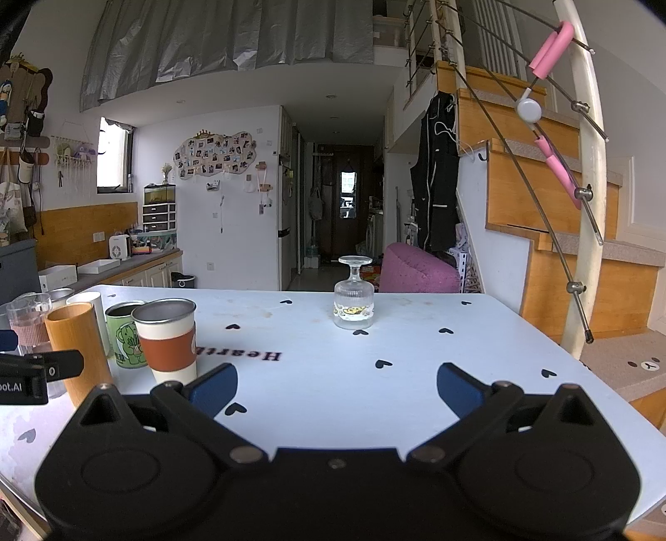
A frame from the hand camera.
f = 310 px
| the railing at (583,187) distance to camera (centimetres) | 40.9 |
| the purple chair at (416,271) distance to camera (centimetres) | 103.3 |
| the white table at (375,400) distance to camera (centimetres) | 34.5 |
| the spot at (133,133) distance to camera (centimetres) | 254.5 |
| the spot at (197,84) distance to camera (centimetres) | 178.6 |
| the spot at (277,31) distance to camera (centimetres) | 152.3 |
